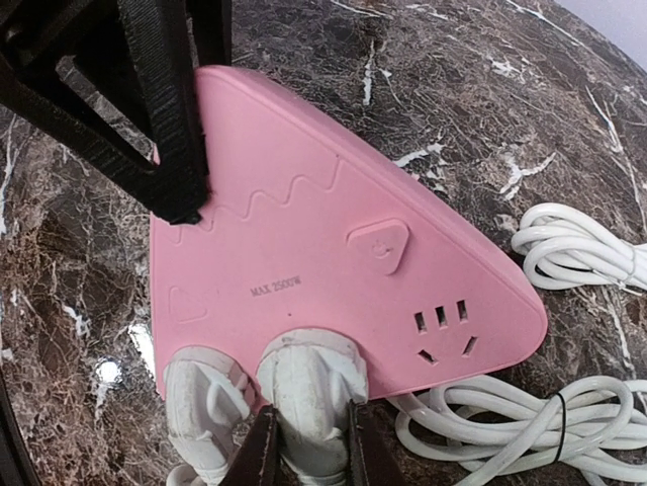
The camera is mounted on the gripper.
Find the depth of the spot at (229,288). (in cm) Somewhere near 9.8 cm.
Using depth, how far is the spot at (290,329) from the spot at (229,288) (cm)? Roughly 2.2 cm.
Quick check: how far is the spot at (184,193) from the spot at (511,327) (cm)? They're about 9.8 cm apart.
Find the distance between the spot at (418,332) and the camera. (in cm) The depth is 9.4 cm.
